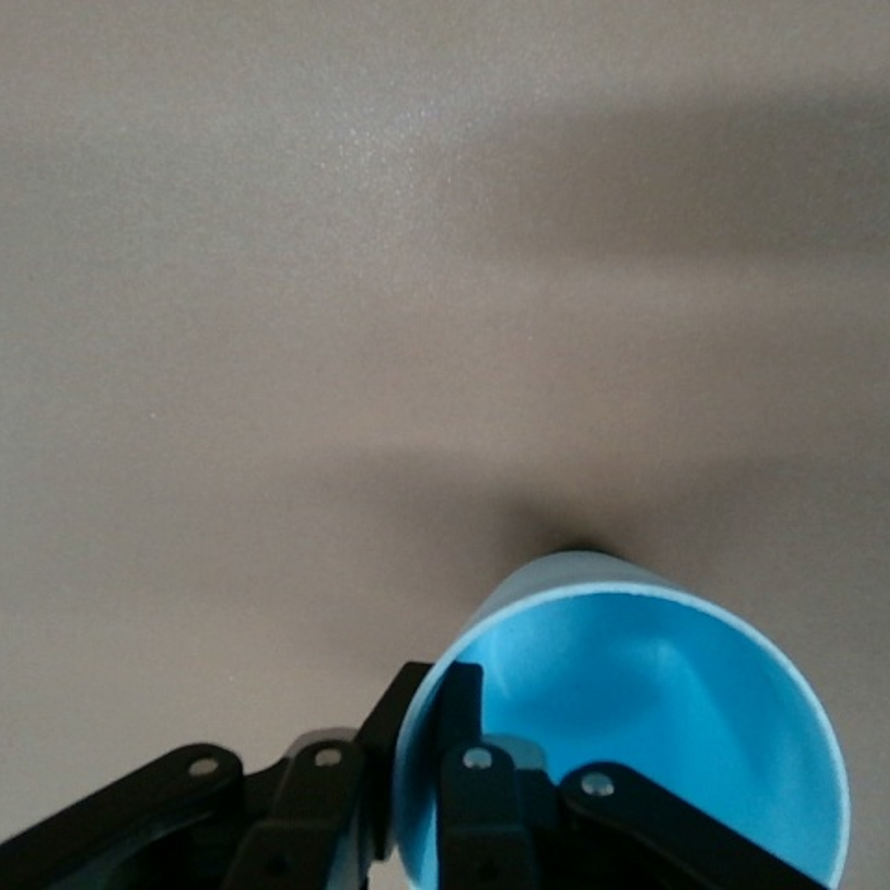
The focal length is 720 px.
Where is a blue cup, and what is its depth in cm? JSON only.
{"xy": [610, 666], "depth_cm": 20.1}
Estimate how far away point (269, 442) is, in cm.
20.1
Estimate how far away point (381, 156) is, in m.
0.169
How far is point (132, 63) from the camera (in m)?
0.171
